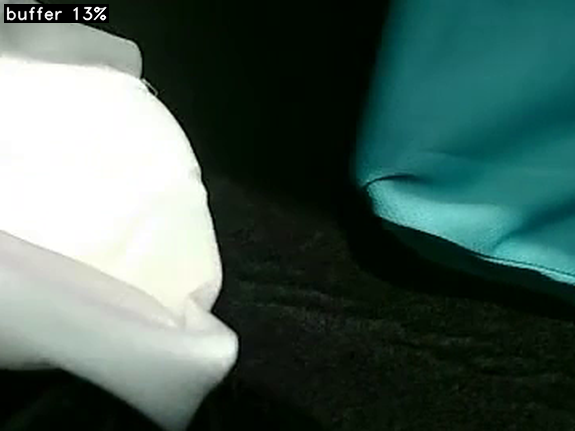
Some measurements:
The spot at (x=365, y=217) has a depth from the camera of 259 millimetres.
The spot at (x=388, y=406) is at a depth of 268 millimetres.
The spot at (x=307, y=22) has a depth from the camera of 248 millimetres.
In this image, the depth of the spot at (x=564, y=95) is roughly 238 millimetres.
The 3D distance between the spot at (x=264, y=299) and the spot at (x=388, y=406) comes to 61 millimetres.
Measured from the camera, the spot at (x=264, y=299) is 254 millimetres away.
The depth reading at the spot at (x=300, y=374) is 260 millimetres.
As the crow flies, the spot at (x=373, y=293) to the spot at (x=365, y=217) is 27 millimetres.
